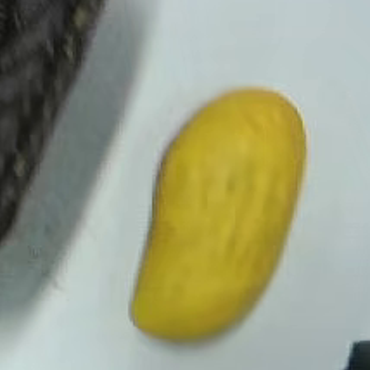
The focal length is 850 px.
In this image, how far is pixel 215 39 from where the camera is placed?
1.267 ft

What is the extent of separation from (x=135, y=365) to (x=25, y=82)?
151 millimetres

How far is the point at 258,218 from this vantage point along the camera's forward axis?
0.33 m

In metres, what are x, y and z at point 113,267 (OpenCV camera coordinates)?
(-0.032, 0.036, 0.372)

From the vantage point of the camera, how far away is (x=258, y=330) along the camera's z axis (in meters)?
0.38

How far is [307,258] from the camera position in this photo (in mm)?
384

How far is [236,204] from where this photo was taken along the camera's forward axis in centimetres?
33.1

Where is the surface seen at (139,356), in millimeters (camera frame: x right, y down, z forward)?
(-20, 76, 371)

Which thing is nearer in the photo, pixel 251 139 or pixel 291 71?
pixel 251 139

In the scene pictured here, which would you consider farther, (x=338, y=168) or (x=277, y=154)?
(x=338, y=168)

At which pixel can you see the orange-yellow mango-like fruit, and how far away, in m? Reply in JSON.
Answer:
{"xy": [220, 213], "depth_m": 0.330}

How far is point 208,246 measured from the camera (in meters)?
0.33

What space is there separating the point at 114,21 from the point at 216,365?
0.16 metres

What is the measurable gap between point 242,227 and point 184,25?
0.10 metres

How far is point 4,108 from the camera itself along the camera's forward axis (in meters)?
0.28

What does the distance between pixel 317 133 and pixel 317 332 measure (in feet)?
0.29

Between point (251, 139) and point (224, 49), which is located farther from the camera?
point (224, 49)

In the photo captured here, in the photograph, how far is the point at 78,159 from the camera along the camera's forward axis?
0.37 meters
